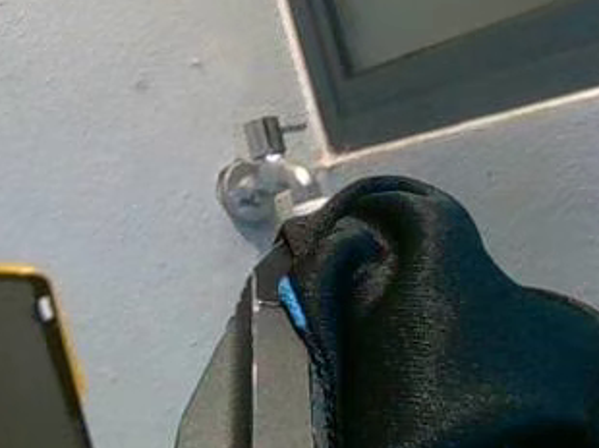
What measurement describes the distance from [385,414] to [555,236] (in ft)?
1.733

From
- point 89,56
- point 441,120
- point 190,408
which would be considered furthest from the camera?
point 441,120

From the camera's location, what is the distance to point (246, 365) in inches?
3.30

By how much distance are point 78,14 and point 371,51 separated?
0.904 feet

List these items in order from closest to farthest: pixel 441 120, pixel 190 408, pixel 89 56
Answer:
pixel 190 408 < pixel 89 56 < pixel 441 120

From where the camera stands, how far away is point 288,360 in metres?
0.083

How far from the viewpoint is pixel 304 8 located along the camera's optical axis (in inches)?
27.78

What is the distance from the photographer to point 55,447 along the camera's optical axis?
0.308 metres

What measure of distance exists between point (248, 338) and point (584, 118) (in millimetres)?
524

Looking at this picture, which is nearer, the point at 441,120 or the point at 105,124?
the point at 105,124

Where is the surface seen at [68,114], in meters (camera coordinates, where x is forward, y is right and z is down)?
(0.508, -0.155, -0.073)

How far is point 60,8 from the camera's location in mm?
514

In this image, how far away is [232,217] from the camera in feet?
1.966

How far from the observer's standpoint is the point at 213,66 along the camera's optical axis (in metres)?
0.619

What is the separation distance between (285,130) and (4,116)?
0.845 ft

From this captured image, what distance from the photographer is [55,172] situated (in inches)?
19.46

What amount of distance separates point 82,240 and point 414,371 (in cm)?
45.1

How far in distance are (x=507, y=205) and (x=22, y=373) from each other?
15.74 inches

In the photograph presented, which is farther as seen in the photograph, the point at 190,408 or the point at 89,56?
the point at 89,56

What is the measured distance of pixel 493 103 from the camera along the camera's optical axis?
62.3cm

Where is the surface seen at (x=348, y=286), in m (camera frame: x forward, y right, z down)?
(0.091, 0.006, 0.007)

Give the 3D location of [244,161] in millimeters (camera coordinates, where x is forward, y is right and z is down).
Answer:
(617, -44, -50)
